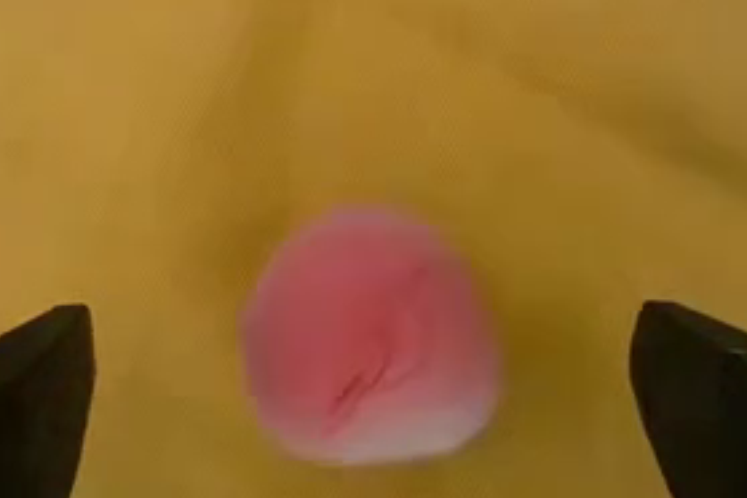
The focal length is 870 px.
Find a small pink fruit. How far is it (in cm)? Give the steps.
Location: (370, 336)
Endpoints: (345, 210), (389, 460)
Apparent size = √((389 − 345)² + (460 − 210)²) = 254 px
Physical size ≈ 3.1 cm
Distance = focal length × physical size / apparent size = 870 × 3.1 / 254 = 10.6 cm
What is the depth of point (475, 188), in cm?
11.6
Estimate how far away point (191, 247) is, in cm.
12.1
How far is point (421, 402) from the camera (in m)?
0.097
